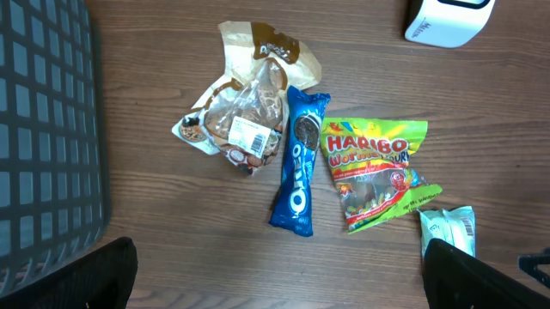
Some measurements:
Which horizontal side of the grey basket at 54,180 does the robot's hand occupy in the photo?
right

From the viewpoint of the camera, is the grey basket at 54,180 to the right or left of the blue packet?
left

